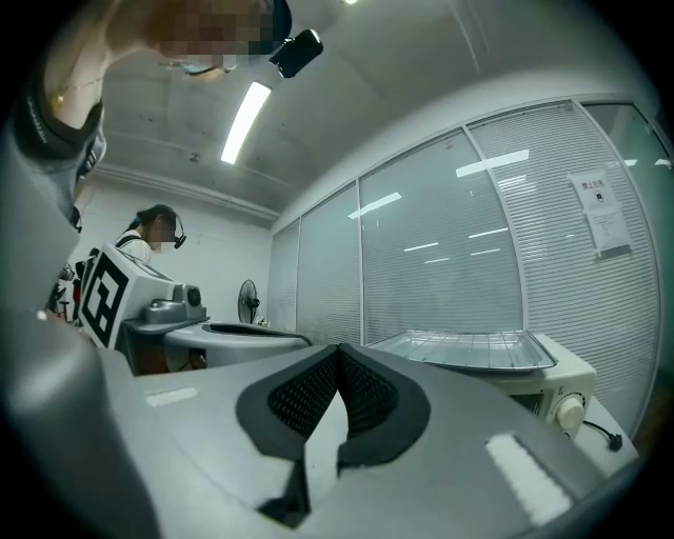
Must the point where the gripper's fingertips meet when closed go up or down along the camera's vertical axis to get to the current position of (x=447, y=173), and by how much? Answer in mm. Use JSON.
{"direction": "up", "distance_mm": 710}

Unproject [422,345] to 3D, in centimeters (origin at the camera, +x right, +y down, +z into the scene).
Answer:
(20.4, 19.2, 33.9)

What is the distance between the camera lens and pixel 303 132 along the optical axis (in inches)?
78.71

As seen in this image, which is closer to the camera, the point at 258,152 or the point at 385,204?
the point at 385,204

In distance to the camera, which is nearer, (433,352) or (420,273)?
(433,352)

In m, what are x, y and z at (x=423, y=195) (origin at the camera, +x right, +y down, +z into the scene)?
(0.610, -0.517, 1.011)

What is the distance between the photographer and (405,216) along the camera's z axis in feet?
3.607

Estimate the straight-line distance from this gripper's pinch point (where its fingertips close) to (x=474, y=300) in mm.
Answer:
976

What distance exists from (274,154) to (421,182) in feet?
8.414

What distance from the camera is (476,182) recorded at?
0.746m

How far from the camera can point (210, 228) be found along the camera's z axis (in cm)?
235.4

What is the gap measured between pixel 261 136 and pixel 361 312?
9.683ft

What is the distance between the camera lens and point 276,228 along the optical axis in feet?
9.418

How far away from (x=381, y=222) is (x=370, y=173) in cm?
57.9

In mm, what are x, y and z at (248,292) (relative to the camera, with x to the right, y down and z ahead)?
(-1561, 432, 2496)

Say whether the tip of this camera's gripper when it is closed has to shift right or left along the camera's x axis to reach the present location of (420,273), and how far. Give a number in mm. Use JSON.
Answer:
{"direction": "right", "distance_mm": 540}

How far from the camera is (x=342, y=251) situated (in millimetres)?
1526

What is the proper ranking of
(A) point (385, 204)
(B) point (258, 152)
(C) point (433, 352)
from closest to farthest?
(C) point (433, 352) < (A) point (385, 204) < (B) point (258, 152)

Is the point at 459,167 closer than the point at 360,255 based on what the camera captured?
Yes

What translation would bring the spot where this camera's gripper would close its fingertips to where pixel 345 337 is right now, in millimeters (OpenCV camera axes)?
(68, 577, 1245)

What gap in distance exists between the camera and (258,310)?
8.639 feet

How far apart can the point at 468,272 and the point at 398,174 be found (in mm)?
943

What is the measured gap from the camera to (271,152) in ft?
7.502

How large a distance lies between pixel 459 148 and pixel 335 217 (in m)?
1.287

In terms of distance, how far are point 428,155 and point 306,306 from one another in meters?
1.912

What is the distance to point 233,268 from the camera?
2516 mm

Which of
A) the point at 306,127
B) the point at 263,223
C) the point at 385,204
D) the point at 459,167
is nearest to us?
the point at 459,167
